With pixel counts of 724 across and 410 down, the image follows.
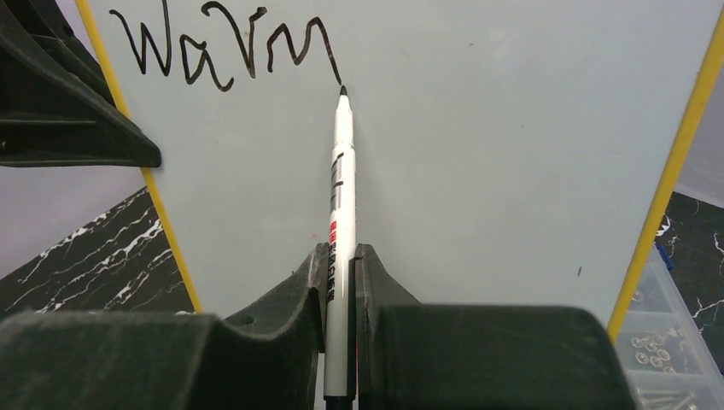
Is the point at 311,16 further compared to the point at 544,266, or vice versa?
the point at 544,266

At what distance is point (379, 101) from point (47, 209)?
1.930 ft

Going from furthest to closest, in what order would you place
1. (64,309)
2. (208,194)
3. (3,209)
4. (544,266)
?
(3,209) > (64,309) > (208,194) > (544,266)

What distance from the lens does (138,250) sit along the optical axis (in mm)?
485

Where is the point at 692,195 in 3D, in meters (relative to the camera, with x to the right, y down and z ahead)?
(0.402, -0.017, 0.445)

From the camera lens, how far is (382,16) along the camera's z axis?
155mm

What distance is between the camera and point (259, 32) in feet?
0.551

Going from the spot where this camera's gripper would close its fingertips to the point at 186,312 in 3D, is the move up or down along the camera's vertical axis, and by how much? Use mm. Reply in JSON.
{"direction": "down", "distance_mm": 99}

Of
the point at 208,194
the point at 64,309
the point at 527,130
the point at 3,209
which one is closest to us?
the point at 527,130

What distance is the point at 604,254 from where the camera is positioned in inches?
7.33

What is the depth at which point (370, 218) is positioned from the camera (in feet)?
0.674

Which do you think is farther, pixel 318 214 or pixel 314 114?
pixel 318 214

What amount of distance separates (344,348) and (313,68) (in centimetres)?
12.4

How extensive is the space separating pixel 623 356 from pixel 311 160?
0.986 feet

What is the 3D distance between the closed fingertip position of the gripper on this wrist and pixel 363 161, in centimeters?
5.9

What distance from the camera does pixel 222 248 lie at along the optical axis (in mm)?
240

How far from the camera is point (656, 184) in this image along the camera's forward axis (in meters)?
0.164

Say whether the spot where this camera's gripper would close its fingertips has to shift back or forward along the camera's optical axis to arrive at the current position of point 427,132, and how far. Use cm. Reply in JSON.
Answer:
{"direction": "forward", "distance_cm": 2.6}

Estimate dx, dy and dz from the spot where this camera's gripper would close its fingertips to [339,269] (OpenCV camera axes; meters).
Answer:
(0.000, 0.003, -0.023)

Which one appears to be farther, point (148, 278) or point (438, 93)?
point (148, 278)

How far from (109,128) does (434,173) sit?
17.6 centimetres

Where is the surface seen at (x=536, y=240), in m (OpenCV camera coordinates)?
(0.090, 0.016, 0.191)

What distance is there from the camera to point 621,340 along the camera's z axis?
308 millimetres

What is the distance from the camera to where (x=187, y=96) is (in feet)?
0.630

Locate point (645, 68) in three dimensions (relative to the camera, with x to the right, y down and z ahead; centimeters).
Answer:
(11.1, -5.5, 14.4)

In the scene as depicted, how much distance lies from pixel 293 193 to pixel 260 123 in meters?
0.042

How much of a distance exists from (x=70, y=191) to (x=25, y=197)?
51mm
